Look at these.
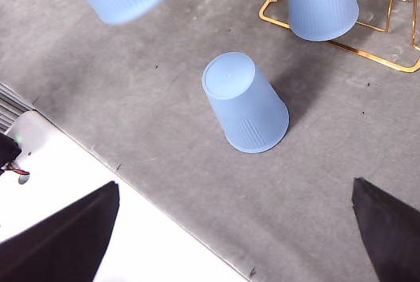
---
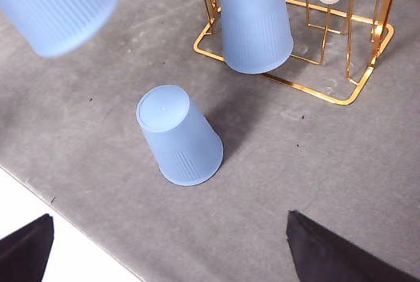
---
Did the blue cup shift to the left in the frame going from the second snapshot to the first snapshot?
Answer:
no
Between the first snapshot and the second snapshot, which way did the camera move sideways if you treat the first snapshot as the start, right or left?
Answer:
right
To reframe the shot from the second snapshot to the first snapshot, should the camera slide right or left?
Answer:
left
